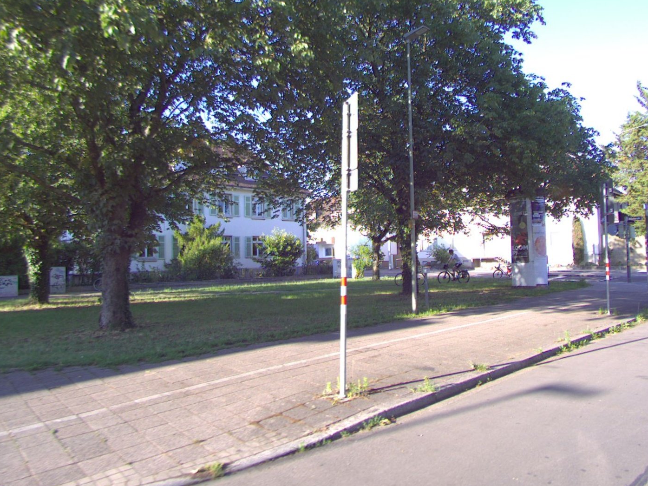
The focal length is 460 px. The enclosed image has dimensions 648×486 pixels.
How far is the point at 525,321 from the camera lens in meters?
10.3

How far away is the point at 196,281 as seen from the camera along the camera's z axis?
31139mm

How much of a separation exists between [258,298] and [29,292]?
348 inches

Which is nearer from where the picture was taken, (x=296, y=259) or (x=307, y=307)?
(x=307, y=307)

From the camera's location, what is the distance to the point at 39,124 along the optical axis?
1160 centimetres

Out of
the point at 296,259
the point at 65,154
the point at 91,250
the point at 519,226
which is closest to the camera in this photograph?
the point at 91,250

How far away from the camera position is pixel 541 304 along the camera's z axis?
44.0ft

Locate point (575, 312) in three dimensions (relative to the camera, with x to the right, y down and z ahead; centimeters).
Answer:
(614, 164, 1153)

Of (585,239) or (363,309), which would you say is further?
(585,239)

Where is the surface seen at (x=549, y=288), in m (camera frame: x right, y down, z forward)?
(8.71, 1.68, 18.18)

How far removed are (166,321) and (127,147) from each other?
171 inches

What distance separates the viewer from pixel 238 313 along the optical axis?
12.8 m

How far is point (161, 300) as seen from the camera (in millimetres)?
18353

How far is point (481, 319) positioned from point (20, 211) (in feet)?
46.8

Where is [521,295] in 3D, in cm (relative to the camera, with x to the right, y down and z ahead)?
(666, 171, 1580)

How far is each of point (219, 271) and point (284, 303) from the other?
60.4 feet

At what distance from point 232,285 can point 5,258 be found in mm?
12299

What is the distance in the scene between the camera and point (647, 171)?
4129cm

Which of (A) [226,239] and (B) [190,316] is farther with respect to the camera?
(A) [226,239]

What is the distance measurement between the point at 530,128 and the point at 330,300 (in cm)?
842

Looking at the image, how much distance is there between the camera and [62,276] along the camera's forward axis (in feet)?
83.6

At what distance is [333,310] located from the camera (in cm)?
1211

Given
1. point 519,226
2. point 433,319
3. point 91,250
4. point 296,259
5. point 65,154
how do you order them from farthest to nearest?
1. point 296,259
2. point 519,226
3. point 65,154
4. point 433,319
5. point 91,250
